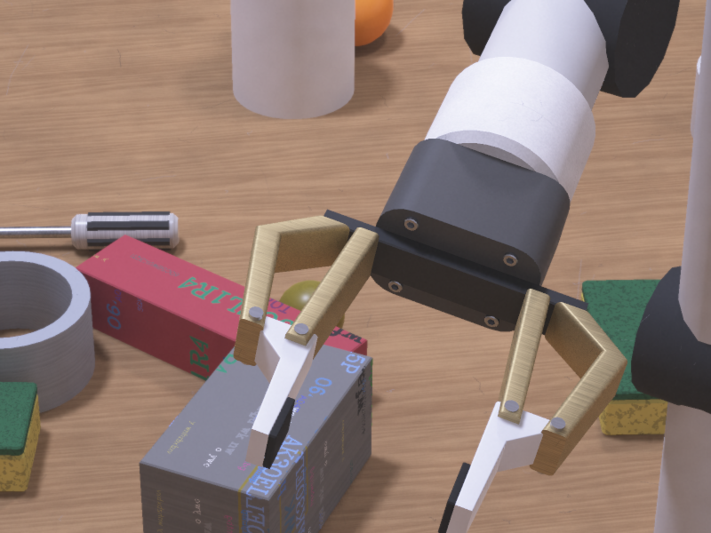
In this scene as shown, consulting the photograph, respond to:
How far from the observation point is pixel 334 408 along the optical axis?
1.129m

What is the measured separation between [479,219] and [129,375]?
1.906ft

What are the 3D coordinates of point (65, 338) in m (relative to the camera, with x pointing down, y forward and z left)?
(0.040, 1.219, 0.160)

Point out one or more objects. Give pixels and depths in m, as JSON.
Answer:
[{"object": "screwdriver", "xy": [107, 229], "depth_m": 1.354}]

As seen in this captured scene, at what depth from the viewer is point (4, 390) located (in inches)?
47.15

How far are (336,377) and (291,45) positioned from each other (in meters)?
0.383

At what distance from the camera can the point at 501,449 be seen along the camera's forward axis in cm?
66.3

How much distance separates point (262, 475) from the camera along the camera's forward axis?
1084mm

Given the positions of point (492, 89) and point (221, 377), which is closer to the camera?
point (492, 89)

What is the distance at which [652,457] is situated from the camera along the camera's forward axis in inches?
47.42

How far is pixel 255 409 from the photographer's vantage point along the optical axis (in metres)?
1.127

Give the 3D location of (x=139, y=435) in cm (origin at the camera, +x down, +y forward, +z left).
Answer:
(9.3, 121.7, 11.9)

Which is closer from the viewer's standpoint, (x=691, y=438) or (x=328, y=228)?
(x=328, y=228)

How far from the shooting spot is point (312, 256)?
2.364 feet

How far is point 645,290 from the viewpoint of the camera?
1.282 m

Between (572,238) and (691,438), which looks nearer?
(691,438)

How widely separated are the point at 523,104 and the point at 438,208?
0.183 feet

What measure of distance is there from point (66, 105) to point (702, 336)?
2.285ft
